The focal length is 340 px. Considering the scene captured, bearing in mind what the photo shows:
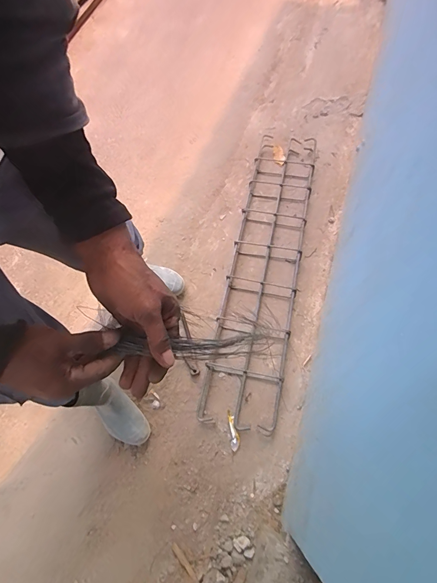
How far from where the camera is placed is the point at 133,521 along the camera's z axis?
3.012 feet

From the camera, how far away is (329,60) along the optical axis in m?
1.65

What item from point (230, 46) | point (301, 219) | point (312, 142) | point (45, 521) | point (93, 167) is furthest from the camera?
point (230, 46)

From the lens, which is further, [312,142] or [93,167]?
[312,142]

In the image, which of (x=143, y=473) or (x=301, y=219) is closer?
(x=143, y=473)

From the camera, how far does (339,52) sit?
5.479 ft

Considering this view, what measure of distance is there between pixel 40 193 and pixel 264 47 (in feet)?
5.97

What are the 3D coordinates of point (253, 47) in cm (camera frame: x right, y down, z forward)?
(18.4, -126.7, 176.9)

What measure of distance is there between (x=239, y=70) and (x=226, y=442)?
172.9cm

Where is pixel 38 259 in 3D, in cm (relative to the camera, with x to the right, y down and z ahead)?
(-64.8, -11.5, 122.8)

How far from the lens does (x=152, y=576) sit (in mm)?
854

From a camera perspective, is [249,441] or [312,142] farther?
[312,142]

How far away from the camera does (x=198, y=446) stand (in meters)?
0.99

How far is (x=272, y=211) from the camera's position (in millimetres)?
1286

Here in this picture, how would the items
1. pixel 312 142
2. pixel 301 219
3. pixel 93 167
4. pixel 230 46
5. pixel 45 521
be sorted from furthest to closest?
pixel 230 46 > pixel 312 142 > pixel 301 219 > pixel 45 521 > pixel 93 167

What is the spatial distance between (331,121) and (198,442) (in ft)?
4.52

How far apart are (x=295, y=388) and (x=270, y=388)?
0.242ft

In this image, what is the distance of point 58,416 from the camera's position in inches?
40.02

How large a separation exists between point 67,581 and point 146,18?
260.6 cm

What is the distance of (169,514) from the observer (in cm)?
92.1

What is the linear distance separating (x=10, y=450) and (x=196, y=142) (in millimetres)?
1331

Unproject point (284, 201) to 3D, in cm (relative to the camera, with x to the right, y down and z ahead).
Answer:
(25.3, -34.9, 131.7)

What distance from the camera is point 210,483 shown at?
37.52 inches
